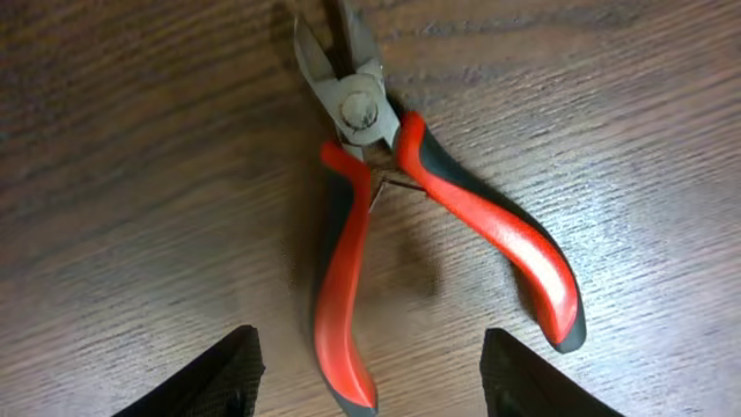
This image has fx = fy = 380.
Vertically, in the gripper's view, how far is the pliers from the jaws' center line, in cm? up 5.9 centimeters
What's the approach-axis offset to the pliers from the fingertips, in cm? around 1.2 centimeters
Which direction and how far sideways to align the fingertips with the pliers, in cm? left 0.3 centimeters
